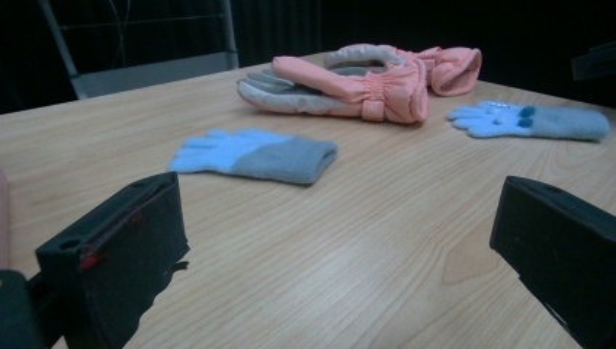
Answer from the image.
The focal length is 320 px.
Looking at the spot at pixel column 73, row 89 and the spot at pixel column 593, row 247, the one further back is the spot at pixel column 73, row 89.
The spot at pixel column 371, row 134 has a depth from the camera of 312 mm.
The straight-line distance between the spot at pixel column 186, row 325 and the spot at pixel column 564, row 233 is 145 mm.
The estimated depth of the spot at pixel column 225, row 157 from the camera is 260 mm.
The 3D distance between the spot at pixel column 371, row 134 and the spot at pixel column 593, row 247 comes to 255 mm.
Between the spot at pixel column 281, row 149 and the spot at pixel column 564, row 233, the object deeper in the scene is the spot at pixel column 281, row 149.
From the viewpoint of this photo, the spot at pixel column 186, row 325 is 143 mm away.
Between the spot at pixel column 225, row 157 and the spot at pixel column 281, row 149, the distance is 46 mm.
